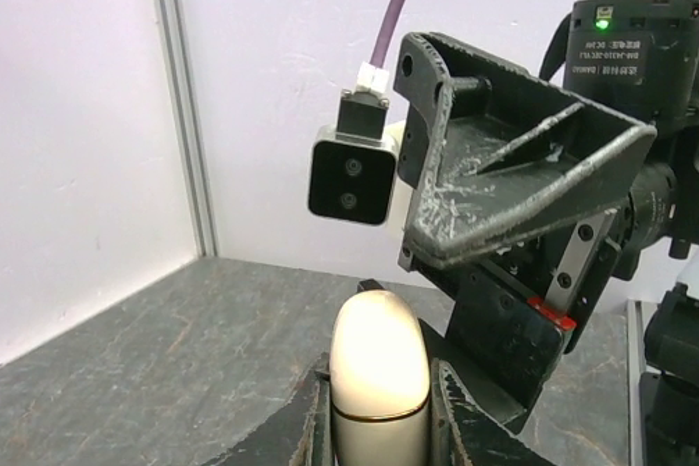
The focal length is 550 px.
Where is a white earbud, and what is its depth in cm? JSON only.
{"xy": [380, 376], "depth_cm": 11.5}
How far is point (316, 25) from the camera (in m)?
0.775
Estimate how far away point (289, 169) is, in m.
0.885
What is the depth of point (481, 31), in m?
0.706
